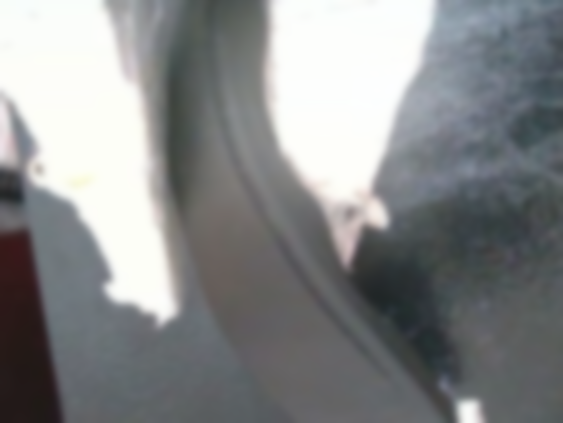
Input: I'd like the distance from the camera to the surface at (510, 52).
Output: 0.126 m
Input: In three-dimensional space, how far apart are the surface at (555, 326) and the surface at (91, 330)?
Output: 0.105 m
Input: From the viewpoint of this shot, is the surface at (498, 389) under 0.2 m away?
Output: yes
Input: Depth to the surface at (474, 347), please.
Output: 0.129 m
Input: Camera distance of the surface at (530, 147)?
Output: 0.126 m
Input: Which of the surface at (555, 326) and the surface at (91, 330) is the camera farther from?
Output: the surface at (91, 330)
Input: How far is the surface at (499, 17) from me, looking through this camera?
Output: 0.127 m
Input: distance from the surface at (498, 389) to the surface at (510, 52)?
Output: 0.067 m
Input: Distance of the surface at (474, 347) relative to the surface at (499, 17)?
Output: 0.065 m
